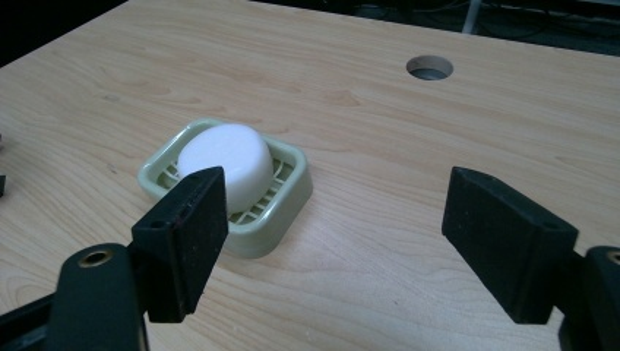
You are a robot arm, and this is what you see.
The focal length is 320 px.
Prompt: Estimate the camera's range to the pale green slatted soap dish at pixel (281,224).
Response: The pale green slatted soap dish at pixel (281,224) sits about 22.5 cm away.

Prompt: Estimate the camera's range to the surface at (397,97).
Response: The surface at (397,97) sits about 32.2 cm away.

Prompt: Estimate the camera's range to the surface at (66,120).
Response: The surface at (66,120) sits about 35.9 cm away.

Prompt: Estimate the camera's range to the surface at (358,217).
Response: The surface at (358,217) sits about 23.9 cm away.

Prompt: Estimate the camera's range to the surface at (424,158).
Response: The surface at (424,158) sits about 26.7 cm away.

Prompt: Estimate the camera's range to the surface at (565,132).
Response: The surface at (565,132) sits about 26.9 cm away.

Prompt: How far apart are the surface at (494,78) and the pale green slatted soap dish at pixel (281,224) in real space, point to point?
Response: About 26.9 cm, straight-line.

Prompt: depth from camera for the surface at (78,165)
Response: It's about 30.8 cm away.

